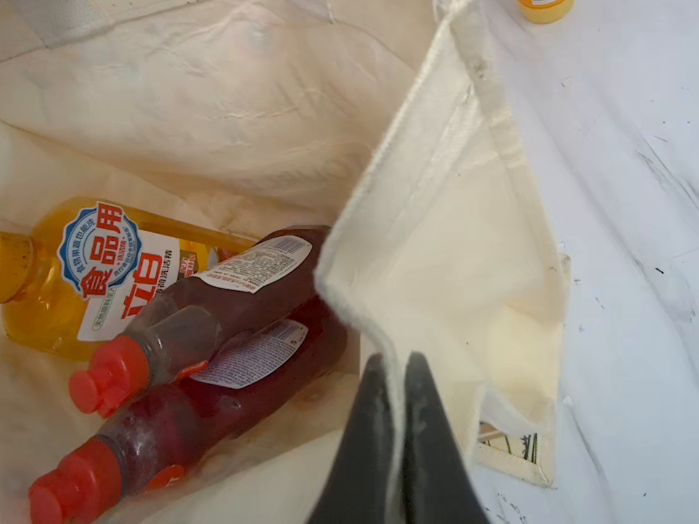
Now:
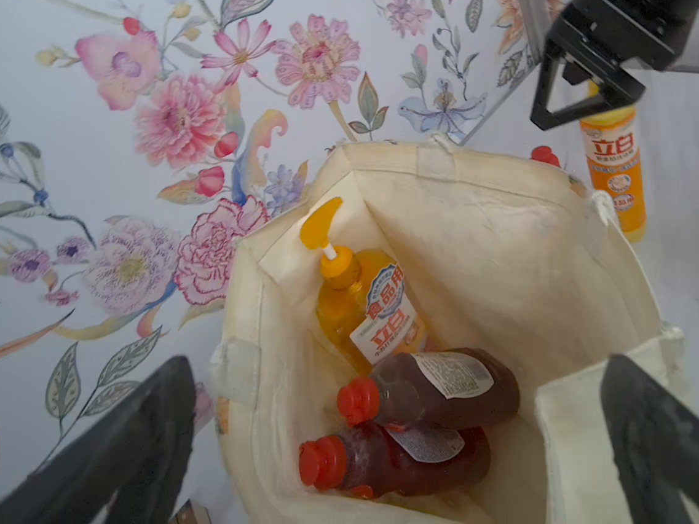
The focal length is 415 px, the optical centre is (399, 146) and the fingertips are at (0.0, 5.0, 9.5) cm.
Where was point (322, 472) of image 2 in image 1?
[72, 508]
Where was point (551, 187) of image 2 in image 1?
out of view
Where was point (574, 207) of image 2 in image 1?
out of view
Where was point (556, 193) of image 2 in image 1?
out of view
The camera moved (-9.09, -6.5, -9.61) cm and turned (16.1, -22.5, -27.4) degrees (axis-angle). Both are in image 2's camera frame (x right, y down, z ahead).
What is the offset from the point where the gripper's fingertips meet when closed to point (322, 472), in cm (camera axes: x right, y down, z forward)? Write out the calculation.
Match in image 1: (72, 508)
Lens distortion: small
Corrected for the turn = (72, 508) rotated by (-16.1, 22.5, 27.4) degrees = (100, 449)
Parallax in x = 100 - 322 = -222 px
Pixels from centre = 100 - 399 = -299 px
Depth = (focal length * move right - pixels from centre * move ahead) / parallax = (415 * (-9.09) - (-299) * (-9.61)) / (-222) = (-3772.35 - 2873.39) / (-222) = -6645.74 / (-222) = 29.9 cm
Right of the camera ≈ -5.6 cm
Down from the camera ≈ 22.2 cm
From the fingertips = (right, down, depth) - fingertips = (-5.6, 22.2, 29.9) - (0.0, 5.0, 9.5) = (-5.6, 17.2, 20.4) cm
Would closing now pinch that exact spot? no
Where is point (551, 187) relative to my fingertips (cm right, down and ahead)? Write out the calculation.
Match in image 1: out of view, so can't triangulate
Depth ≈ 31.8 cm
Right of the camera ≈ 11.7 cm
Down from the camera ≈ 3.0 cm
From the fingertips = (right, down, depth) - fingertips = (11.7, 3.0, 31.8) - (0.0, 5.0, 9.5) = (11.7, -2.0, 22.3) cm
Would closing now pinch that exact spot? no
